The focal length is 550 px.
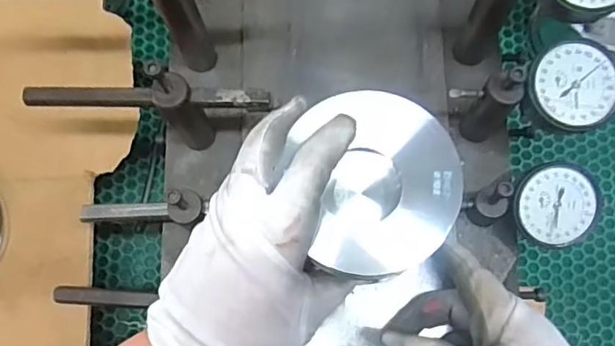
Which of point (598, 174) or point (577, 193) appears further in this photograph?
point (598, 174)

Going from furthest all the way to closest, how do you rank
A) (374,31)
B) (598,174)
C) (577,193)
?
(598,174) → (374,31) → (577,193)

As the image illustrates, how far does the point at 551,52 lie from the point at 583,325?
0.287 m

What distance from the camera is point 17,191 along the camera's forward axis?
418 mm

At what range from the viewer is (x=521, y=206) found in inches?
13.77

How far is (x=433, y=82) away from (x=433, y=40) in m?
0.035

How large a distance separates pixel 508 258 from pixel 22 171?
363 millimetres

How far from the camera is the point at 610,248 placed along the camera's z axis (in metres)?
0.508

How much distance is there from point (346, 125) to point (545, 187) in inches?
5.88

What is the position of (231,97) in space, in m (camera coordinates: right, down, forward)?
(-0.045, -0.044, 0.330)

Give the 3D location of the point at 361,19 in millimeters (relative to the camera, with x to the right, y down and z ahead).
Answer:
(41, -115, 420)

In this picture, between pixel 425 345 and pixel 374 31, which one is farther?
pixel 374 31

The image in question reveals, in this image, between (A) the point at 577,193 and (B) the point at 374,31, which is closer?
(A) the point at 577,193

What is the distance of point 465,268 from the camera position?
1.054 ft

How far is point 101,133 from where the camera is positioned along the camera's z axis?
42.8 centimetres

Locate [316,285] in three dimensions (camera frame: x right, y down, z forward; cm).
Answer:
(0.5, 6.0, 28.9)

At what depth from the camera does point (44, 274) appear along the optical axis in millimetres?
396

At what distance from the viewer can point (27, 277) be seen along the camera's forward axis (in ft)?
1.298

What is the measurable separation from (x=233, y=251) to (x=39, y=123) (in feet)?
0.783

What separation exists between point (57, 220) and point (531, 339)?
1.089ft

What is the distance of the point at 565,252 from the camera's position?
1.650 ft

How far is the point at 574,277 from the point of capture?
0.499 metres

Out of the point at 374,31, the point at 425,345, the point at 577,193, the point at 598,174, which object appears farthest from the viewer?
the point at 598,174
